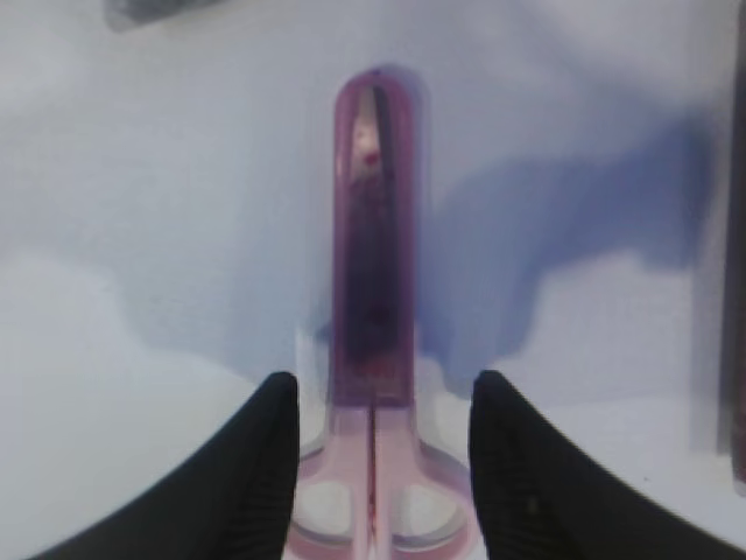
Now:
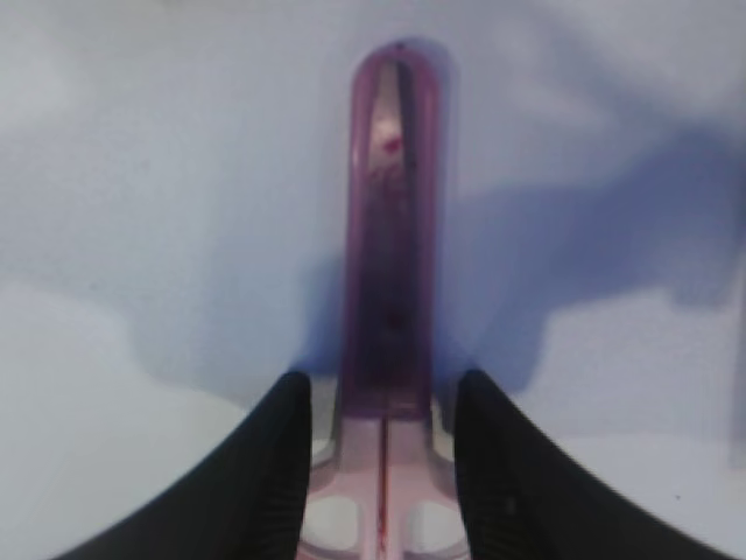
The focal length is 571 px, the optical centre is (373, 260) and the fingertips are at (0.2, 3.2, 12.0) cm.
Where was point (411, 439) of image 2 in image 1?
[397, 426]
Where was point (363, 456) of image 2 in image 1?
[352, 443]
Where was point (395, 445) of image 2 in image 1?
[382, 431]
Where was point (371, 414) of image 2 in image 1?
[359, 403]
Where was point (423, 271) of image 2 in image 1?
[404, 268]
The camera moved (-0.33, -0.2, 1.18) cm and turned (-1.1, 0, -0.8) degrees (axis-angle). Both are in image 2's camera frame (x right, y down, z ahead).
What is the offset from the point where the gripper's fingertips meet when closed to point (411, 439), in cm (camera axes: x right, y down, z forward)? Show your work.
Match in image 1: (397, 426)
Lens distortion: small
Without the rotation = (397, 426) rotated by (1.1, 0, 0.8) degrees = (395, 414)
Parallax in y = 414 - 439 = -25 px
Pixels from centre = 414 - 260 = 154 px
Depth = (focal length · move down - pixels from centre · move ahead) / parallax = (571 · (-0.2) - 154 · 1.18) / (-25) = (-114.2 - 181.72) / (-25) = -295.92 / (-25) = 11.8 cm
Right of the camera = (x - centre x) · depth / focal length = (411 - 373) · 11.8 / 571 = 0.8 cm
Down from the camera = (y - centre y) · depth / focal length = (439 - 260) · 11.8 / 571 = 3.7 cm
Offset = (right, down, depth) - fingertips = (0.8, 3.7, 11.8) - (0.2, 3.2, 12.0) = (0.6, 0.5, -0.2) cm
Would closing now pinch that exact spot? yes
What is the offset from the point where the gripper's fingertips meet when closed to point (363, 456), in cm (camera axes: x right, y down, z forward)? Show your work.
Match in image 1: (352, 443)
Lens distortion: small
Without the rotation = (352, 443) rotated by (1.1, 0, 0.8) degrees = (350, 431)
Parallax in y = 431 - 456 = -25 px
Pixels from centre = 431 - 260 = 171 px
Depth = (focal length · move down - pixels from centre · move ahead) / parallax = (571 · (-0.2) - 171 · 1.18) / (-25) = (-114.2 - 201.78) / (-25) = -315.98 / (-25) = 12.6 cm
Right of the camera = (x - centre x) · depth / focal length = (363 - 373) · 12.6 / 571 = -0.2 cm
Down from the camera = (y - centre y) · depth / focal length = (456 - 260) · 12.6 / 571 = 4.3 cm
Offset = (right, down, depth) - fingertips = (-0.2, 4.3, 12.6) - (0.2, 3.2, 12.0) = (-0.4, 1.1, 0.6) cm
Would closing now pinch that exact spot? maybe
